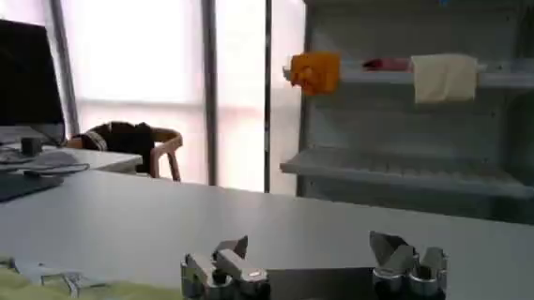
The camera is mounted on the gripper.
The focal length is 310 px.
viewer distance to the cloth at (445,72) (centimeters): 102.5
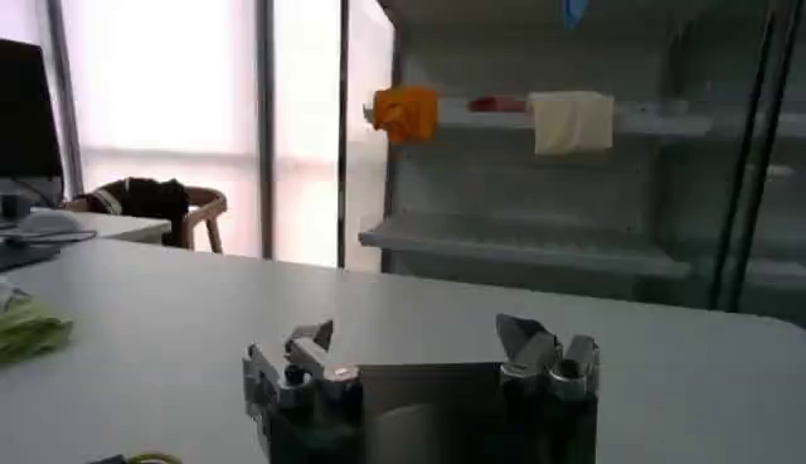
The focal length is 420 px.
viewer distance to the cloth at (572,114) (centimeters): 106.6
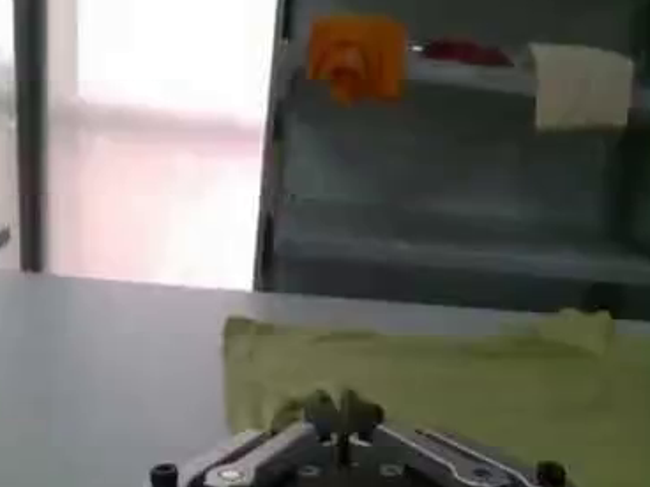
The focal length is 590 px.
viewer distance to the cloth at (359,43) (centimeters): 106.4
